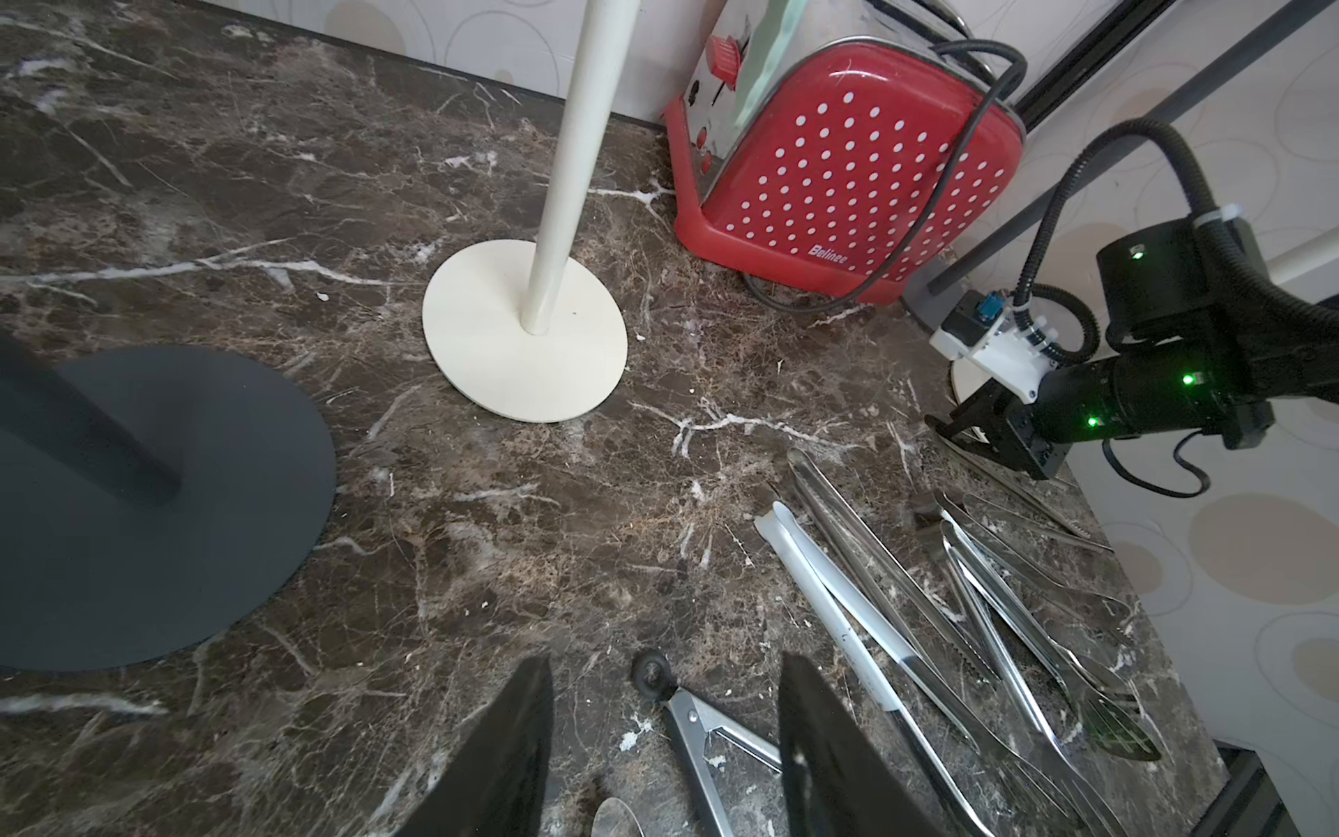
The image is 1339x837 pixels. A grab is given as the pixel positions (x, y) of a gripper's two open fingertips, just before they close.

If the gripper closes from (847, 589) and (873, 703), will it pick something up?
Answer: No

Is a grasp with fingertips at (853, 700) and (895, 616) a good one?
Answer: Yes

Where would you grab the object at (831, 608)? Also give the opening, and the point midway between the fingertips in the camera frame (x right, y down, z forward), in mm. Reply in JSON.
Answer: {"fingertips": [[823, 661], [865, 589]], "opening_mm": 68, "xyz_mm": [131, 139, 336]}

